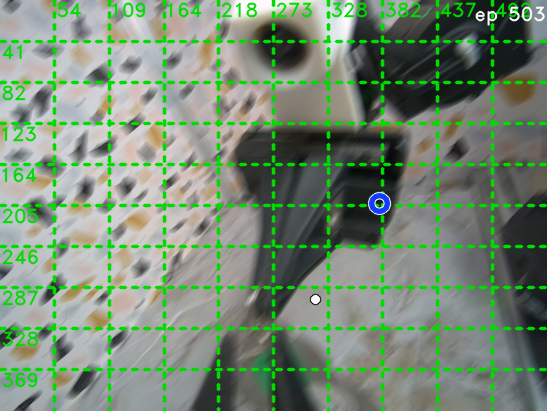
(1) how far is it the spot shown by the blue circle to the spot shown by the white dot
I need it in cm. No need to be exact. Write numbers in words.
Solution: thirty-six centimetres
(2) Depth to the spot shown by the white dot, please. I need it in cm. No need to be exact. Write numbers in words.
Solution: forty-six centimetres
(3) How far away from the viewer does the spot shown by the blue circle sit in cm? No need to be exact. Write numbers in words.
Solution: fifteen centimetres
